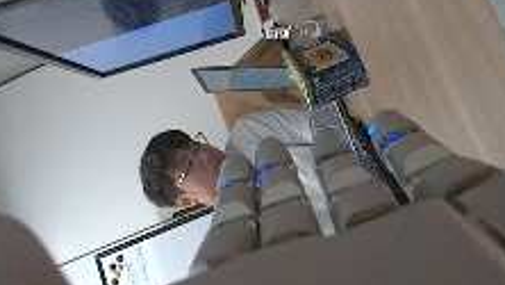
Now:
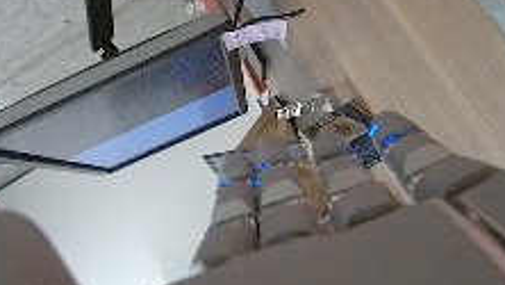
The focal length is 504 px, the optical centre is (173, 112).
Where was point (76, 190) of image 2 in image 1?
[68, 92]
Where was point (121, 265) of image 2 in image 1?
[110, 173]
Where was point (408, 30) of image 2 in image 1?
out of view
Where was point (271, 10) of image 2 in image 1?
out of view
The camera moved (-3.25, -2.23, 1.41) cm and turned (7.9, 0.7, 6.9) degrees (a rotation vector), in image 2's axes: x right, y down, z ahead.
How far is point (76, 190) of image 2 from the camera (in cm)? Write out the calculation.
Match in image 1: (68, 92)
Lens distortion: small, but non-square pixels can throw off triangulation
Depth by eye ≈ 248.0 cm
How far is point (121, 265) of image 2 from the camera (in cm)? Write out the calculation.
Match in image 1: (110, 173)
Lens distortion: small, but non-square pixels can throw off triangulation
Depth by eye ≈ 232.0 cm
